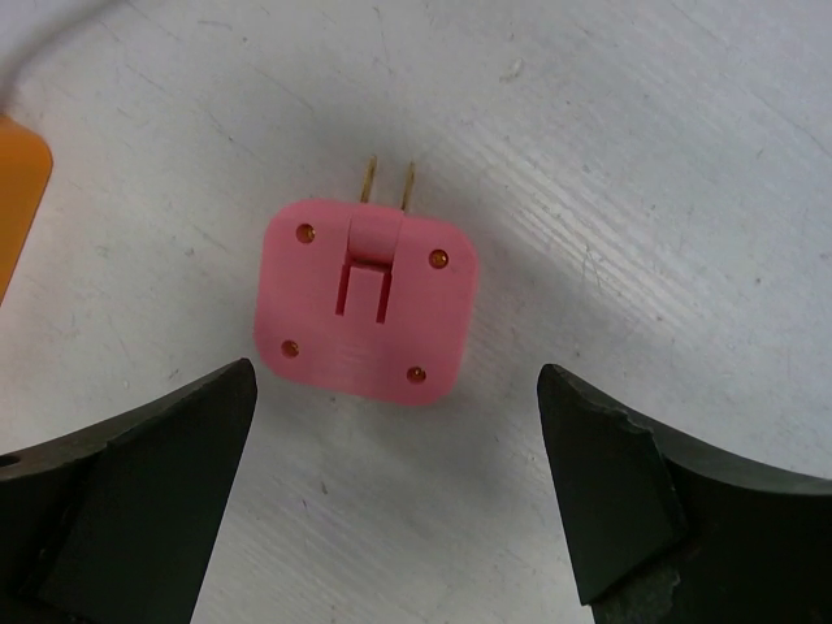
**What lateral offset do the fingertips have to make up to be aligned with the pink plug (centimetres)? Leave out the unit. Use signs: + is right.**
-0.8

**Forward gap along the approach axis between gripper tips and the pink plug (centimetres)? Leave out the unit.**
2.2

